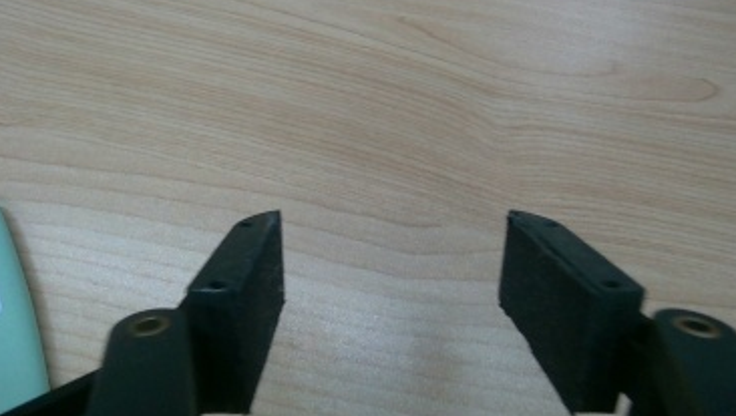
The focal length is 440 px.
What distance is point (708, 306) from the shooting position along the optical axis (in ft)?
0.484

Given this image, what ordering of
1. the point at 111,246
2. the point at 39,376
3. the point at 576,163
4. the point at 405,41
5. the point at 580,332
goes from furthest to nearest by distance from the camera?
the point at 405,41 → the point at 576,163 → the point at 111,246 → the point at 39,376 → the point at 580,332

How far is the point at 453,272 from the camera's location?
0.478ft

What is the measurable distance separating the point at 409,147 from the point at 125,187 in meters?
0.103

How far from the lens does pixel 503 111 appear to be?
17.7 cm

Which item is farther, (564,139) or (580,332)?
(564,139)

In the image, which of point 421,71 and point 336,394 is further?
point 421,71

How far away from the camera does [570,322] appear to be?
0.074 metres

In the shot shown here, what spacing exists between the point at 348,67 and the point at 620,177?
11.4 centimetres

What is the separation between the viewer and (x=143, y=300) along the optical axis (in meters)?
0.134

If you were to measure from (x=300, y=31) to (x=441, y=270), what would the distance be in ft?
0.387

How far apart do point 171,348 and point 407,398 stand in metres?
0.087

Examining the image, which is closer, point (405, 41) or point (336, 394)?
point (336, 394)

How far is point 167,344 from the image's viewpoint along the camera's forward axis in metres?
0.060

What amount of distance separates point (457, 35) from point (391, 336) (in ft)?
0.438

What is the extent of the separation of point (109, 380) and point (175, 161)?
0.116 m

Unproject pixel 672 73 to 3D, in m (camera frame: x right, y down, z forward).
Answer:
(0.132, -0.058, 0.192)

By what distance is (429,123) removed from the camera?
6.74 inches

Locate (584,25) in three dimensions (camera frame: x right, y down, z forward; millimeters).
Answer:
(98, -83, 202)

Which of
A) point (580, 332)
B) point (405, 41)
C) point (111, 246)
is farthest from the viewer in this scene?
point (405, 41)

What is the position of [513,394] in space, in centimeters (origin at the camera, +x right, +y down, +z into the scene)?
(4.4, 5.6, 13.0)

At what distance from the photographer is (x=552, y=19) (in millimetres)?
202

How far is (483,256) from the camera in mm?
149
